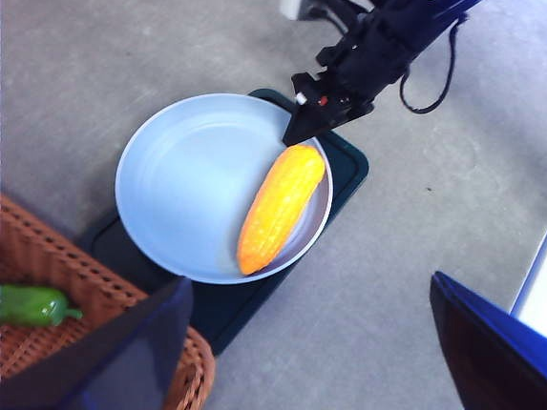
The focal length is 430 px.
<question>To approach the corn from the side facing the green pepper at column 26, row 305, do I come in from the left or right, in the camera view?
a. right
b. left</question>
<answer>b. left</answer>
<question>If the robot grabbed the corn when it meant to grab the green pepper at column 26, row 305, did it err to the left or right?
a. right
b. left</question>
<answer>a. right</answer>
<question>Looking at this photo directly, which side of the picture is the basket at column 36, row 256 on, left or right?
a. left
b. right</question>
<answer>a. left</answer>
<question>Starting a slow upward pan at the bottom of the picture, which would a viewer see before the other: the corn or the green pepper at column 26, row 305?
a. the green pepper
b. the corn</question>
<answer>a. the green pepper</answer>
